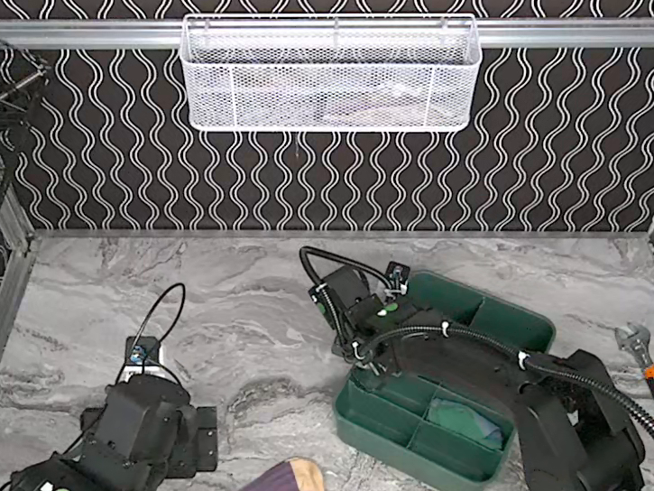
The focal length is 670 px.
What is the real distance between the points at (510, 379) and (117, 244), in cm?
82.5
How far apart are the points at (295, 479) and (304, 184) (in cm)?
53.0
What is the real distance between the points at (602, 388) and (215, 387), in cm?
59.6
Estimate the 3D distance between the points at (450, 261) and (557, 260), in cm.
19.1
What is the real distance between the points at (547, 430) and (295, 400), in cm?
51.2
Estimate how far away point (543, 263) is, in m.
1.20
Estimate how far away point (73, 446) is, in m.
0.58
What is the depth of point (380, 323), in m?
0.75
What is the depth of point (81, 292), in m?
1.15
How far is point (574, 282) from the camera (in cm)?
117.0
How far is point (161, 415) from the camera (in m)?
0.56
